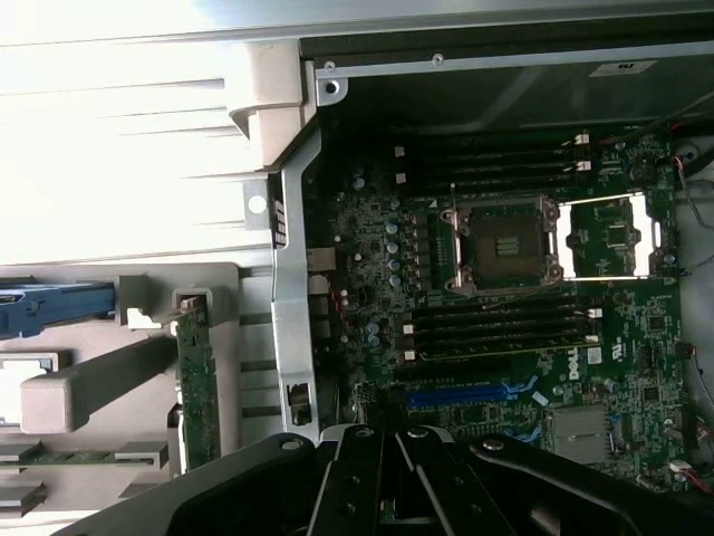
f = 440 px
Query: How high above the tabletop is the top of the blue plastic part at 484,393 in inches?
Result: around 0.8 in
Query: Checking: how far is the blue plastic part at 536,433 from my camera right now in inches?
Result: around 13.7 in
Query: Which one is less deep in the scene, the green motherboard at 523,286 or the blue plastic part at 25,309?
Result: the blue plastic part
